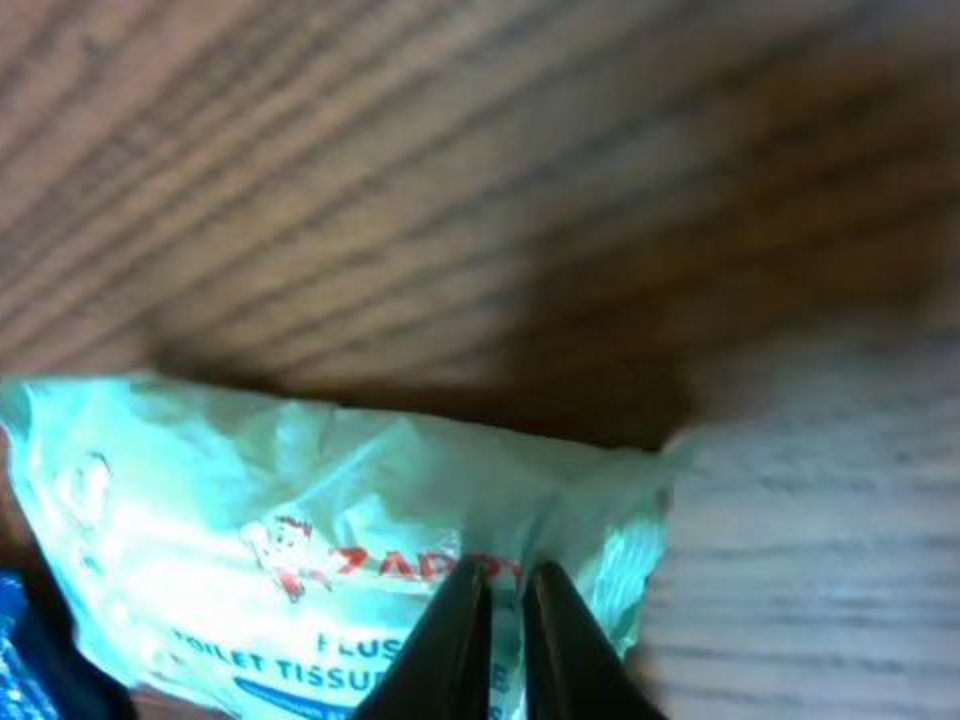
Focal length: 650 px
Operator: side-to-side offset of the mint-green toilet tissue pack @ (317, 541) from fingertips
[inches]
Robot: left by 1.1
